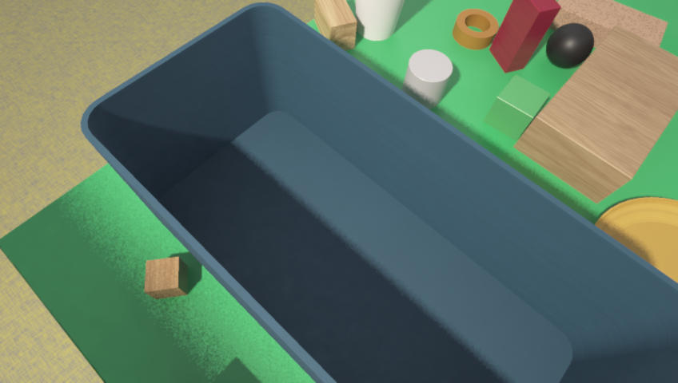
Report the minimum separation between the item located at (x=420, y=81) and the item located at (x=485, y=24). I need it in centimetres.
7.6

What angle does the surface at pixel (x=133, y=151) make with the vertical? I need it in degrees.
0

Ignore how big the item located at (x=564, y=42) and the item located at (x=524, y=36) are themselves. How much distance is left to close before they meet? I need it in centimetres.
2.5

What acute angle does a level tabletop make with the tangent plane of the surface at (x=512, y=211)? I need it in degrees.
90

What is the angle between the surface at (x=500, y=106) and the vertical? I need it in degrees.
0

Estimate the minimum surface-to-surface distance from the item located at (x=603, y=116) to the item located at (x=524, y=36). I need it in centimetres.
5.2

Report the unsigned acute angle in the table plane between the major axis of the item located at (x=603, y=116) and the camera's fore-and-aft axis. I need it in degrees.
38

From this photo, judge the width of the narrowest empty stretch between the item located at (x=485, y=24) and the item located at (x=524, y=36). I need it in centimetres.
0.5

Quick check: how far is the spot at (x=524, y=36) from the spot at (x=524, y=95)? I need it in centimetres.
7.4

